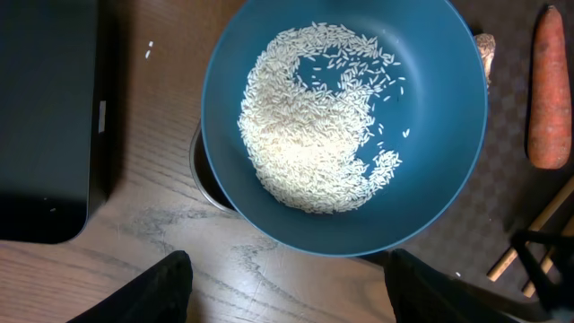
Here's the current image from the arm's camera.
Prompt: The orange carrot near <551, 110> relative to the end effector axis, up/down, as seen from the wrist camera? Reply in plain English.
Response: The up/down move of the end effector in its own frame that lines it up with the orange carrot near <551, 110> is 5 mm up.

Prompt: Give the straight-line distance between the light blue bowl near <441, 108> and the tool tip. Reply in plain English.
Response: The gap between the jaw tips and the light blue bowl near <441, 108> is about 199 mm.

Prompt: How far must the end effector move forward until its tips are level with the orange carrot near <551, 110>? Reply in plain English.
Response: Along the tool axis, the orange carrot near <551, 110> sits beyond the tool tip by 164 mm.

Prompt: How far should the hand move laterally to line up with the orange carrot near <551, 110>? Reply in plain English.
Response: The left/right displacement of the orange carrot near <551, 110> relative to the tool tip is 218 mm to the right.

